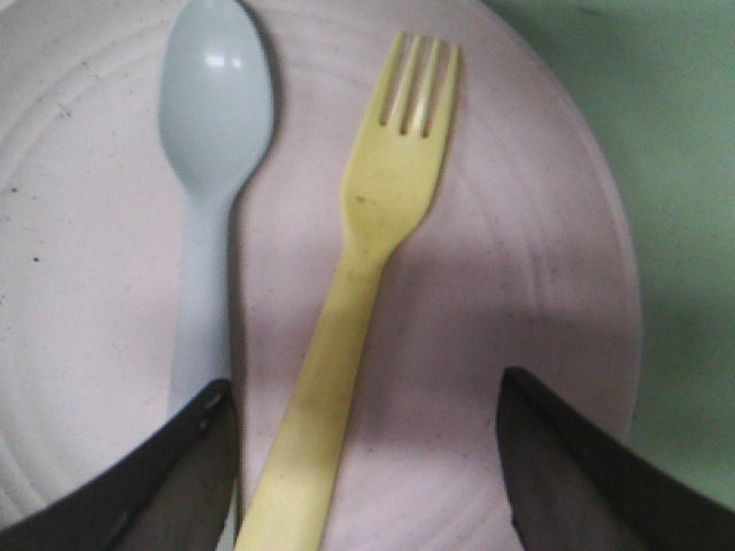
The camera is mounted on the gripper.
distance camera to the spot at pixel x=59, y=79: 15.9 centimeters.
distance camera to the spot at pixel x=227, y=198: 15.4 centimeters.
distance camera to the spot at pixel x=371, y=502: 15.8 centimeters.
